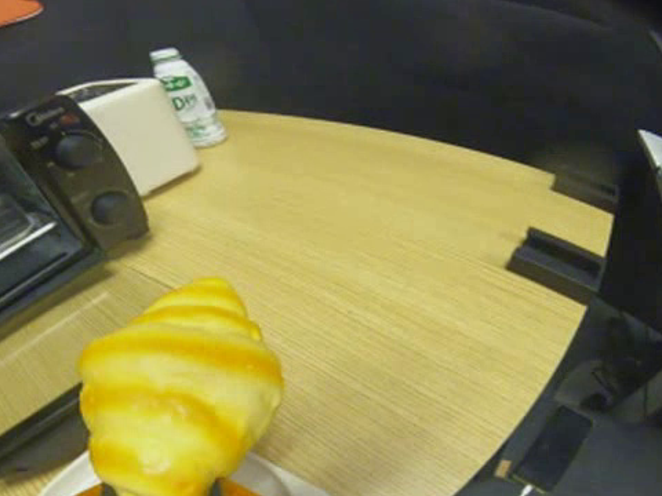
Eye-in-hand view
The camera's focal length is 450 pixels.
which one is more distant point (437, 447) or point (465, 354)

point (465, 354)

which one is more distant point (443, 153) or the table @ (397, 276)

point (443, 153)

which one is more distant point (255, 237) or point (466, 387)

point (255, 237)

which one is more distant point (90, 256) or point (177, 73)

point (177, 73)

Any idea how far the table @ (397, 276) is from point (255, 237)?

about 12.5 centimetres

